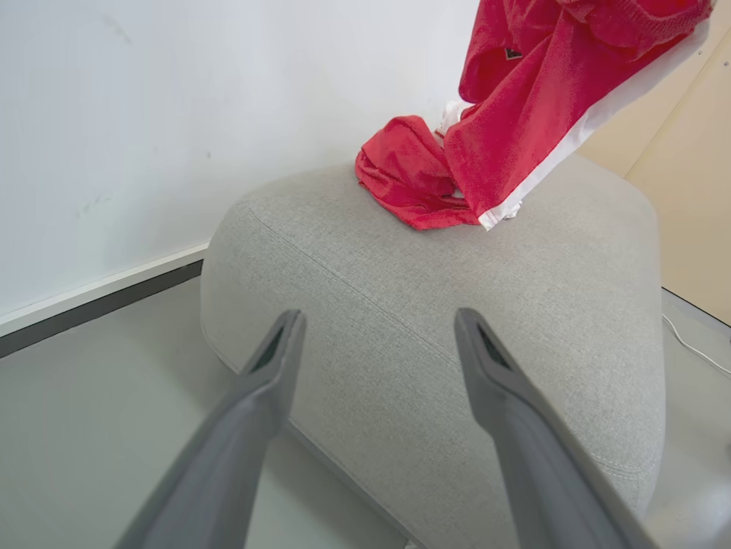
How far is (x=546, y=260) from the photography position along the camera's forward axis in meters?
0.461

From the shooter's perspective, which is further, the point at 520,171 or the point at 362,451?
the point at 362,451

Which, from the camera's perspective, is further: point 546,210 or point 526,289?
point 546,210

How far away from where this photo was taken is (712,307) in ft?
4.458

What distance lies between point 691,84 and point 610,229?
1038 millimetres

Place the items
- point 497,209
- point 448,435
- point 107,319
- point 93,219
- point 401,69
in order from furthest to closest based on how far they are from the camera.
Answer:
point 401,69 → point 107,319 → point 93,219 → point 497,209 → point 448,435

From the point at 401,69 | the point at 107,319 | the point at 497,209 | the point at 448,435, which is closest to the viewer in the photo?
the point at 448,435

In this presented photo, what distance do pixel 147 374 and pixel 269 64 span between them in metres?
0.548

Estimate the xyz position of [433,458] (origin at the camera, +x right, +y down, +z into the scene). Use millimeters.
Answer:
(66, 179, 351)

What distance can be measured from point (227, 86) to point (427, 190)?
386mm

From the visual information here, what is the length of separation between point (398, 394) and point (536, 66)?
311mm

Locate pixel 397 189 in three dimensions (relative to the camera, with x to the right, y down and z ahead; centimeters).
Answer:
(3.9, -10.2, 45.5)

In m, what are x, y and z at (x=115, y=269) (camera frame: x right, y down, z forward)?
(-0.417, -0.008, 0.617)

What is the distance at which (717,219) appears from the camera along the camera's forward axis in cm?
126.1

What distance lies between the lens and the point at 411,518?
0.410m

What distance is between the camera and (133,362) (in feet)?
1.936

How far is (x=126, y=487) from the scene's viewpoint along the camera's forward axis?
17.79 inches

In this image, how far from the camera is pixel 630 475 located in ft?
1.022

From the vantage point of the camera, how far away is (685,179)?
4.177 feet

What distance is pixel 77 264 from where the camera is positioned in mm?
558

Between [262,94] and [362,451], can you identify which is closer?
[362,451]

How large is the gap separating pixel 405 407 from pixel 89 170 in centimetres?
51.3

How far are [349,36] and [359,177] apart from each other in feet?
1.391
